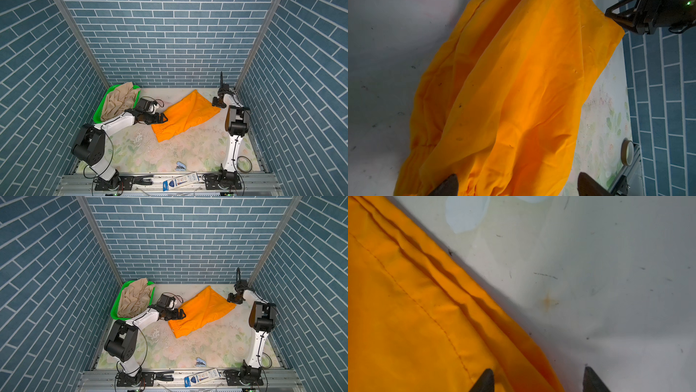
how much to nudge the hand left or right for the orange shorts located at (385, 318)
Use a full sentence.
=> The arm's lateral step to align the jaws with the orange shorts located at (385, 318) is 11.0 cm left.
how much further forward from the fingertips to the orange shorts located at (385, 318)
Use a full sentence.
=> Along where the gripper points, the separation between its tips and the orange shorts located at (385, 318) is 3.8 cm.
